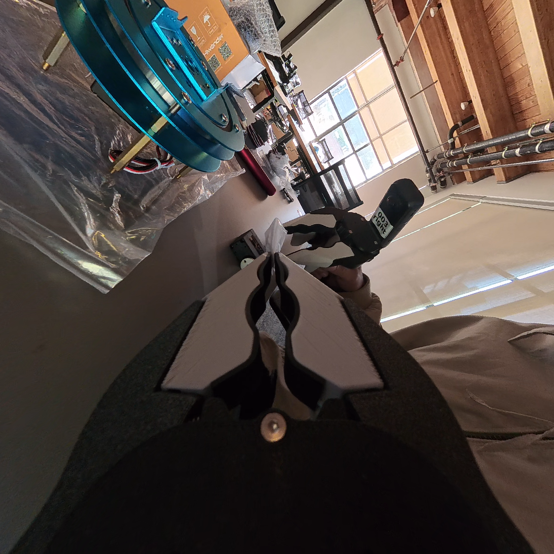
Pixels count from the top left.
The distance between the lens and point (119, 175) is 0.165 metres.
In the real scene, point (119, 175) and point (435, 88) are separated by 6.210 metres, point to point.
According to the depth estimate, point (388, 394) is 0.062 metres from the camera.
